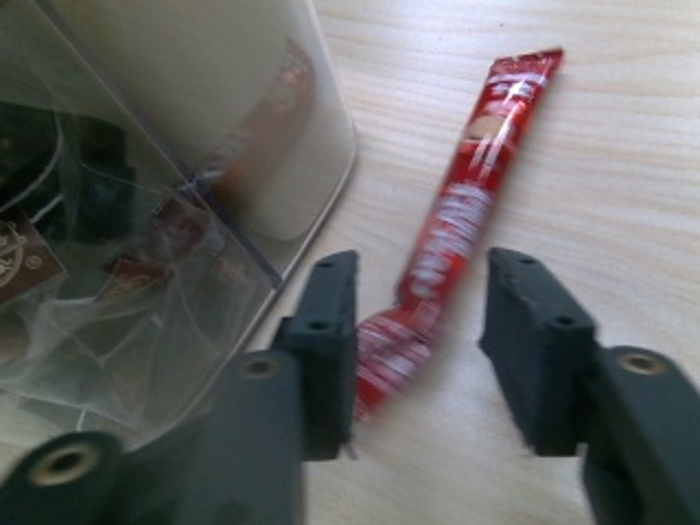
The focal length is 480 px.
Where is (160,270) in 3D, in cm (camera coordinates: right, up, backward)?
(-4.5, -0.2, -11.7)

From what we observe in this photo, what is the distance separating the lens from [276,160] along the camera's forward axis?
0.138 metres

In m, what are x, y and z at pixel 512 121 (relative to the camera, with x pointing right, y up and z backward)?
(0.056, 0.048, -0.159)

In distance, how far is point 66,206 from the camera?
97 mm

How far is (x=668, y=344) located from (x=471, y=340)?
51mm

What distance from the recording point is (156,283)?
0.117 metres

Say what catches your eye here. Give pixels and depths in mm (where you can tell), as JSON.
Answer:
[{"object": "long red sachet", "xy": [467, 187], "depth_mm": 150}, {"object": "clear container", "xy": [138, 219]}]

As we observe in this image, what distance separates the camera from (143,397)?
0.419ft

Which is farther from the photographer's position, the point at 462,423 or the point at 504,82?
the point at 504,82

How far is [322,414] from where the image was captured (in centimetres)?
7.9

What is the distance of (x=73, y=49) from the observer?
0.089m

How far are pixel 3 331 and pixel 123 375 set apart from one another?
1.18 inches

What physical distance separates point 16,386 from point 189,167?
0.061 metres

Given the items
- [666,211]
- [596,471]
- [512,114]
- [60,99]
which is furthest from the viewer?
[512,114]

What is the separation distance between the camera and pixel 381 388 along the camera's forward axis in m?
0.129

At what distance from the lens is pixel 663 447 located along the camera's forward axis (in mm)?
52

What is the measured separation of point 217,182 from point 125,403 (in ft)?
0.202

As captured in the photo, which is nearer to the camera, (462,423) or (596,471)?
(596,471)
